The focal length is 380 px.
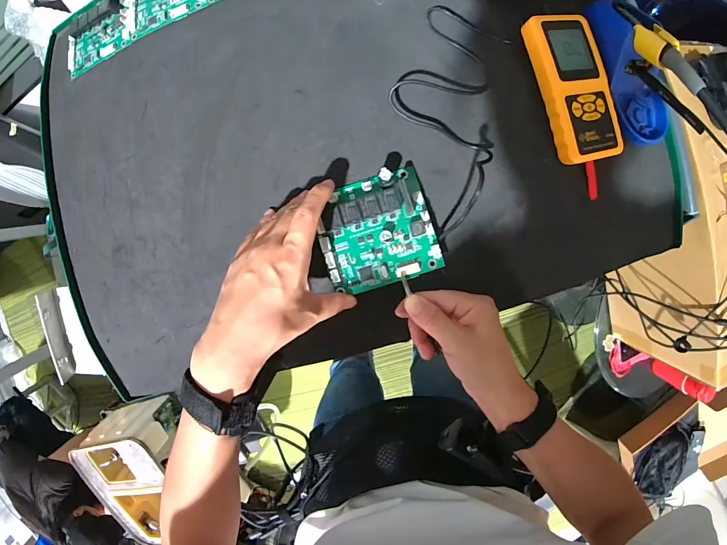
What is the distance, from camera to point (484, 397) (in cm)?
27.1

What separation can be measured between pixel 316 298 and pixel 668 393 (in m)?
1.045

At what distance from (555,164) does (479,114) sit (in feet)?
0.285

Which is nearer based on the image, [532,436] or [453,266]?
[532,436]

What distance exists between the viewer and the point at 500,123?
0.305 m

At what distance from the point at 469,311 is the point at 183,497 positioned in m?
0.267

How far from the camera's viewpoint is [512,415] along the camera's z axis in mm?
263

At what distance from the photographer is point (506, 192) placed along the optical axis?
31.8cm

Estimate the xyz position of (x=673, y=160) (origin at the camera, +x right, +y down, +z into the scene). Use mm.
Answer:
(348, -122, 303)

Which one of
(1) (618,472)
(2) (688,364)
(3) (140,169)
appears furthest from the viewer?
(2) (688,364)

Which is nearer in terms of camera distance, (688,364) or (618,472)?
(618,472)

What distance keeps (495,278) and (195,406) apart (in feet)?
0.897

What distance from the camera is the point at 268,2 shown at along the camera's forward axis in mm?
284

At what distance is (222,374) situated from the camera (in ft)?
0.755

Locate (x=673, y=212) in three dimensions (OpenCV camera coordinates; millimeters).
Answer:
(344, -61, 310)

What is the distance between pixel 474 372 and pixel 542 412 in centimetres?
7.3

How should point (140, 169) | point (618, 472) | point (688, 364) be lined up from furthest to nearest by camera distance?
point (688, 364) > point (140, 169) > point (618, 472)

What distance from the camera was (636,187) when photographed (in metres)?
0.309

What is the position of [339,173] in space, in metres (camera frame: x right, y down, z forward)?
(-0.021, -0.085, 0.316)

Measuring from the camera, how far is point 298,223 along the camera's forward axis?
10.26 inches

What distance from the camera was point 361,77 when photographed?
11.79 inches

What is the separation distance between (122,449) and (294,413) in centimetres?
65.0

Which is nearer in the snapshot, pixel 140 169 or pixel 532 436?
pixel 532 436
